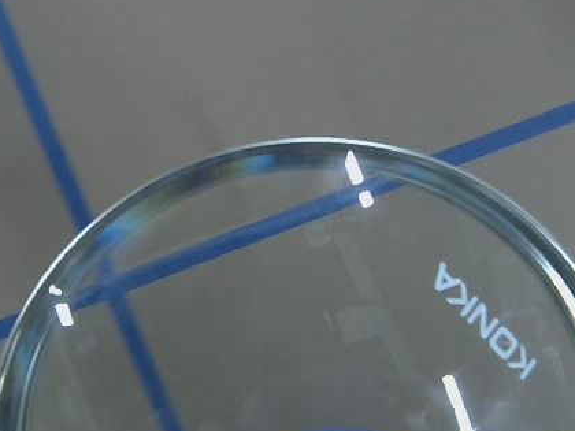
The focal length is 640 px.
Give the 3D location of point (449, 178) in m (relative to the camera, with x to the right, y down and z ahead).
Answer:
(0.053, -0.012, 0.207)

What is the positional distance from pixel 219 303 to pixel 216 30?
0.453ft

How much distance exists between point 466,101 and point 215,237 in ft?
0.48

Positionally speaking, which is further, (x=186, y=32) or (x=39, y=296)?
(x=186, y=32)

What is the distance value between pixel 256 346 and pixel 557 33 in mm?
220

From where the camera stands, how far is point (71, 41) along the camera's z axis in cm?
32.0

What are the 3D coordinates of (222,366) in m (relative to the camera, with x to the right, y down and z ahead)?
(-0.031, 0.072, 0.307)

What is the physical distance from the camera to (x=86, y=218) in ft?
1.08

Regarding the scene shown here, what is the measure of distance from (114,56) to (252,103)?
0.07m

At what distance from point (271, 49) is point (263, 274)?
11.4cm

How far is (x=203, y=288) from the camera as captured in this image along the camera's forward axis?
1.052 feet

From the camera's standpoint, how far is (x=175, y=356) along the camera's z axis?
0.31 m

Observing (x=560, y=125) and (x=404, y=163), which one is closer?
(x=404, y=163)

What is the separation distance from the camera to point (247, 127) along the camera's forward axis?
32.6cm

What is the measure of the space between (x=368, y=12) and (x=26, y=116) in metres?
0.18

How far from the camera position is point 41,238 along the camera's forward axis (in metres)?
0.33

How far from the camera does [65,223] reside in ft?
1.08

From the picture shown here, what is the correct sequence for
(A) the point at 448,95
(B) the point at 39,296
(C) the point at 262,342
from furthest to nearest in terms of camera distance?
(A) the point at 448,95
(C) the point at 262,342
(B) the point at 39,296

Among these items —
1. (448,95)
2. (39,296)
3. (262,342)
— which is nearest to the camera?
(39,296)

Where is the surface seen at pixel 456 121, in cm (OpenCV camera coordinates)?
(8.7, -4.9, 32.8)

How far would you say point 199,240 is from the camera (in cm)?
32.4

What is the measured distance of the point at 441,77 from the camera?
32.5 cm

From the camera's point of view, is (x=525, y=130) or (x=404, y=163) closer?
(x=404, y=163)
